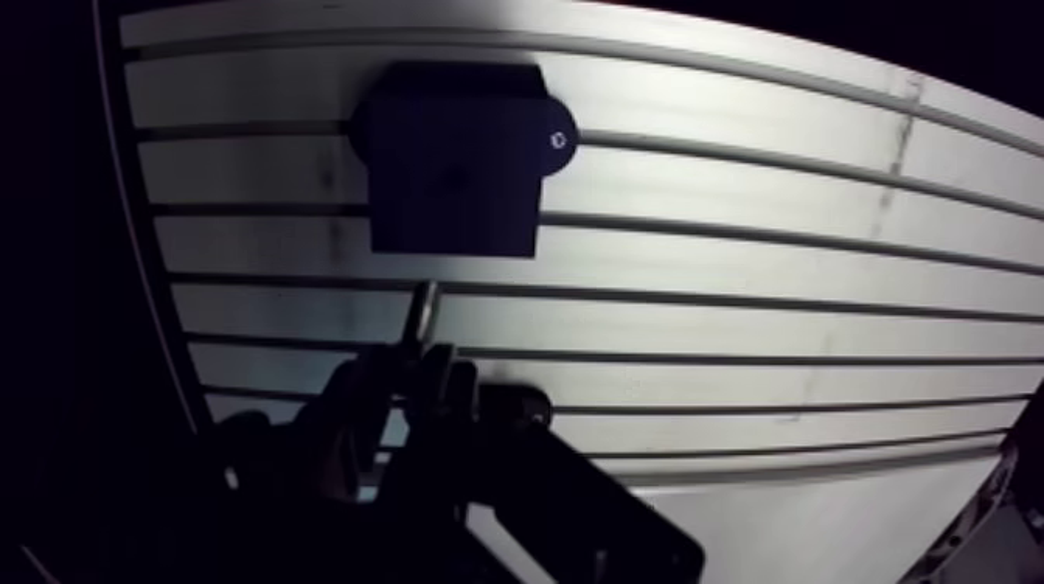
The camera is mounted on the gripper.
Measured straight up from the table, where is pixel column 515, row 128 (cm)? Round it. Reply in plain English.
It's 7 cm up.
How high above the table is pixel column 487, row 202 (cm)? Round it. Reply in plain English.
It's 7 cm up.
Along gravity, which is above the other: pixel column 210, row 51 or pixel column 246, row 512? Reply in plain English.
Pixel column 246, row 512 is higher.
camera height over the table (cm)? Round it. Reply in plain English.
It's 30 cm up.
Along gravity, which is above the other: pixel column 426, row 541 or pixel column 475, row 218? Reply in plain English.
Pixel column 426, row 541 is higher.
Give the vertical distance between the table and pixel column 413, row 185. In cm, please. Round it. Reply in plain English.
It's 7 cm up.
